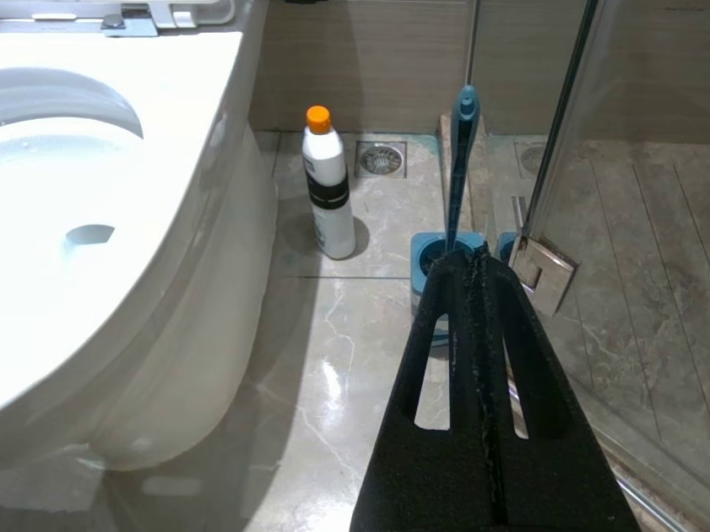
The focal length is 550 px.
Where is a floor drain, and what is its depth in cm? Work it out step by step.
Pixel: (378, 153)
Edge pixels: (358, 159), (403, 159)
Size in pixels = 403 - 358 = 45 px
True size ≈ 9.1 cm
Distance from the camera = focal length × true size / size in pixels = 550 × 9.1 / 45 = 111.2 cm
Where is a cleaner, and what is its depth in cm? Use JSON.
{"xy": [322, 146], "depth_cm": 75.8}
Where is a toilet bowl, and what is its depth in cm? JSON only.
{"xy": [74, 195], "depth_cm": 67.2}
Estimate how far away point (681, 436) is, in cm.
61.1
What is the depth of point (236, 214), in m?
0.809
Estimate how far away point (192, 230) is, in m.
0.504
